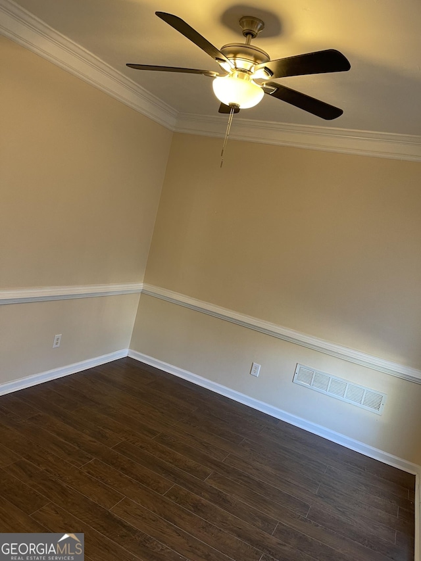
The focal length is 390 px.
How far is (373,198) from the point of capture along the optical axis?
308 centimetres

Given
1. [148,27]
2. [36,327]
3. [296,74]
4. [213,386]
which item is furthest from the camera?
[213,386]

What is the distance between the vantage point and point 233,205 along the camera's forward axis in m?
3.58

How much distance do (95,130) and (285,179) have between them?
1582 mm

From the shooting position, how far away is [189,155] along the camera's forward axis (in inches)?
149

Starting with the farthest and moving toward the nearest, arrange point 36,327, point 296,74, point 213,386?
point 213,386 > point 36,327 > point 296,74

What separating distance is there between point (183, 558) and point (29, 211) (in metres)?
2.22

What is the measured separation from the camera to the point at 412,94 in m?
2.21

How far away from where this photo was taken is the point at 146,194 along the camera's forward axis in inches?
146

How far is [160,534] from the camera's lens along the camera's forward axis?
194cm

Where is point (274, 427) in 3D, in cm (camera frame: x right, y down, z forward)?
(54, 122, 329)

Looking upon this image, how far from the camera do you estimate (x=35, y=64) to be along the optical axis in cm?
242

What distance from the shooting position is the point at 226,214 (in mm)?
3617

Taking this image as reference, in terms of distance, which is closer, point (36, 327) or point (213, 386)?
point (36, 327)

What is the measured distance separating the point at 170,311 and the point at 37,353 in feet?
4.28

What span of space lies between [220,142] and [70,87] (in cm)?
141

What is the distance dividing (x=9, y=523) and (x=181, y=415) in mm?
1518

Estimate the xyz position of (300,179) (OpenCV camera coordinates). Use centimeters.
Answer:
(76, -85, 333)

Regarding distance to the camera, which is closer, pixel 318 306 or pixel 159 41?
pixel 159 41

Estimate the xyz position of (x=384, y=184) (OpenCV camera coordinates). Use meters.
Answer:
(1.35, -0.74, 3.05)

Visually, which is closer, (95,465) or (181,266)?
(95,465)

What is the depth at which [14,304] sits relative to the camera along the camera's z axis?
271 centimetres

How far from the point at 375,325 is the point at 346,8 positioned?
2214 millimetres
